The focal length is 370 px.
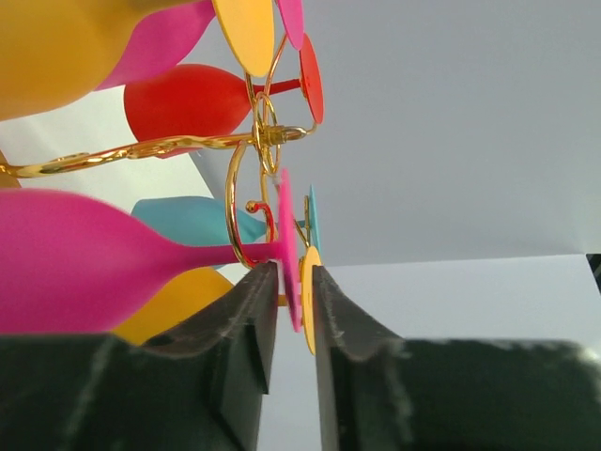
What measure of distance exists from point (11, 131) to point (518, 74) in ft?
2.44

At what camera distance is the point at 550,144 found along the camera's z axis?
725mm

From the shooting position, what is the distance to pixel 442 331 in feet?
3.08

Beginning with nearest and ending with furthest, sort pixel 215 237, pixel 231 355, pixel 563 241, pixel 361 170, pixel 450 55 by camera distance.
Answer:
1. pixel 231 355
2. pixel 215 237
3. pixel 450 55
4. pixel 361 170
5. pixel 563 241

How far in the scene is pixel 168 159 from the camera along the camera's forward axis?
2.284 feet

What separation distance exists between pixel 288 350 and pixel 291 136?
2.719 feet

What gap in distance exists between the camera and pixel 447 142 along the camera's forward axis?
74.9 cm

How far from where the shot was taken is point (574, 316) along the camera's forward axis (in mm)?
898

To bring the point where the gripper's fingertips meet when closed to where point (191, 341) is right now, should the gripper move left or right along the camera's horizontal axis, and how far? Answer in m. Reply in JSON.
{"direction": "left", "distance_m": 0.018}

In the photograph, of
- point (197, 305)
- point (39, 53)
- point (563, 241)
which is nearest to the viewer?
point (39, 53)

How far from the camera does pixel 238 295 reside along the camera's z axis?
0.342 ft

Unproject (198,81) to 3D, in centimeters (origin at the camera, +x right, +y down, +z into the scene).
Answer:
(-9.5, -13.3, 32.9)

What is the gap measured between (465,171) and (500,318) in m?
0.41

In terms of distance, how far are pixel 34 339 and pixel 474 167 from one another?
866mm

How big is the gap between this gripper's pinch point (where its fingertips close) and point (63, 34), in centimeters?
13.9

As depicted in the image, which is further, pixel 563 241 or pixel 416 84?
pixel 563 241

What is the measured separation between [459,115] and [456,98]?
0.04 metres

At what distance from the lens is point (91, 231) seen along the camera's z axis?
157 mm

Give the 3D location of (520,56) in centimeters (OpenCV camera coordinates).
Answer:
(35.7, -28.5, 60.1)

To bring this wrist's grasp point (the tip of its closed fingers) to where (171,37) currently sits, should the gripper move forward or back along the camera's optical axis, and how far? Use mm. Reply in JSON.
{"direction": "forward", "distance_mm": 93}

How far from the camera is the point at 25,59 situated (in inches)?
6.07

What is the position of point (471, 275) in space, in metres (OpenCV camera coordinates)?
(0.464, 0.129, 1.016)

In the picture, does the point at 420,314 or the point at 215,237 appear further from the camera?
the point at 420,314

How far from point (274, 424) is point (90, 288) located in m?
0.85

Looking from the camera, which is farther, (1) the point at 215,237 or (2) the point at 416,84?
(2) the point at 416,84

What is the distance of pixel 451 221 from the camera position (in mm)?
931

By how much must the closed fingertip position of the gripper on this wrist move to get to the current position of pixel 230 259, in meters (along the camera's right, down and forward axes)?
(-0.028, -0.003, 0.012)
